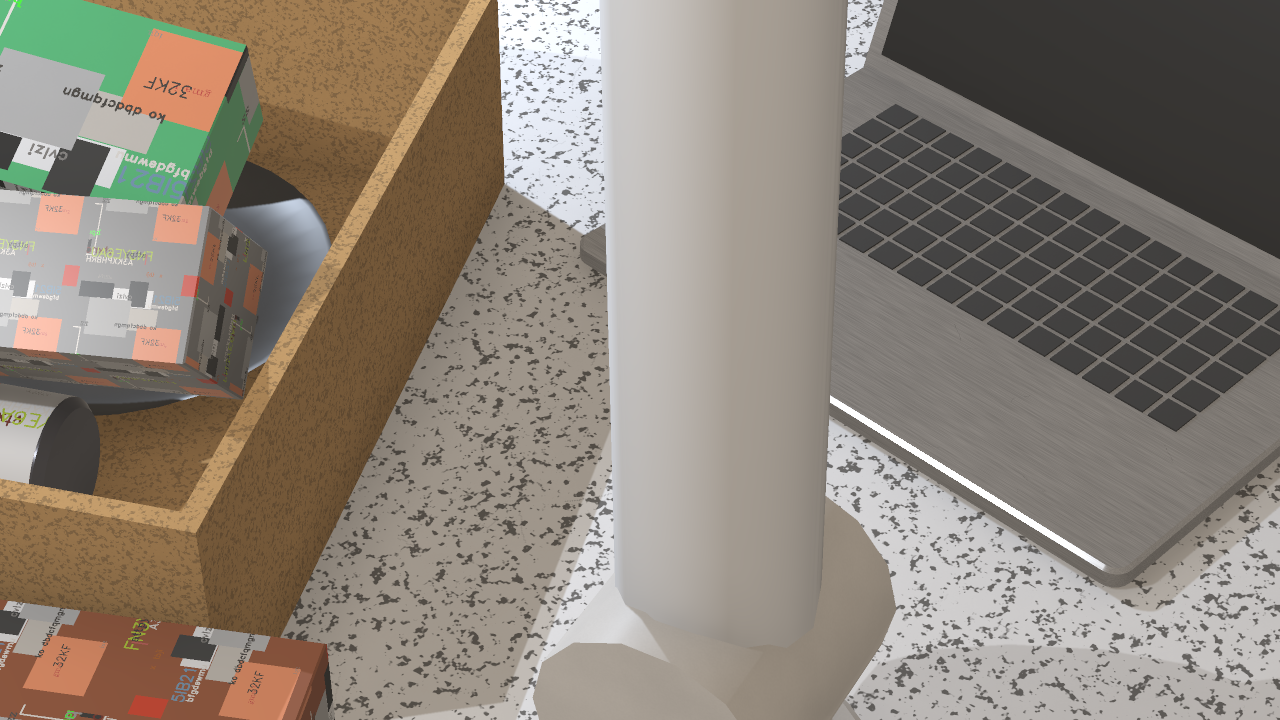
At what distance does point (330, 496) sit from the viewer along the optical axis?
3.727 ft

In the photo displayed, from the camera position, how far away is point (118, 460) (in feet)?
3.867

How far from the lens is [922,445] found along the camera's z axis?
3.854 feet

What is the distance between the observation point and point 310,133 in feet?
4.419

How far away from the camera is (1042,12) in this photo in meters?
1.334

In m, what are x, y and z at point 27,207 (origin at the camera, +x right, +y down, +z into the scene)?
(-0.253, -0.063, 1.061)

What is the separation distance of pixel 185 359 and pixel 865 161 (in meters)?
0.444

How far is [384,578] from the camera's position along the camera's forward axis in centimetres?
112.5

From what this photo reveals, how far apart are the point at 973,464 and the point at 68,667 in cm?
41.8

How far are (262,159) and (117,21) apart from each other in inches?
9.10

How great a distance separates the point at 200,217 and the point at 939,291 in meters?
0.391

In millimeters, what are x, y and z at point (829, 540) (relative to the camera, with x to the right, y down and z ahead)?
(70, 67, 949)

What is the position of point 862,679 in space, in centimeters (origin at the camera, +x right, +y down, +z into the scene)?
(9.4, 13.4, 108.0)

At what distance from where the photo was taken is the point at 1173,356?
4.009ft

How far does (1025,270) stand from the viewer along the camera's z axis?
127.2cm

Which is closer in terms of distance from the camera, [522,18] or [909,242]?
[909,242]

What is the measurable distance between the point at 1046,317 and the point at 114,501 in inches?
18.96

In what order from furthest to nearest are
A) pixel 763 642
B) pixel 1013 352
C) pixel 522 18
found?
pixel 522 18
pixel 1013 352
pixel 763 642

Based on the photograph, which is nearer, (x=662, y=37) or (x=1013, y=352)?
(x=662, y=37)

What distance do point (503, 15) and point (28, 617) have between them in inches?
22.71

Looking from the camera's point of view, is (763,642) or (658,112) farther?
(763,642)

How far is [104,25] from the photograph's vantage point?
1.133 meters

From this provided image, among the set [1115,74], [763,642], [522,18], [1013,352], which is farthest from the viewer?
[522,18]
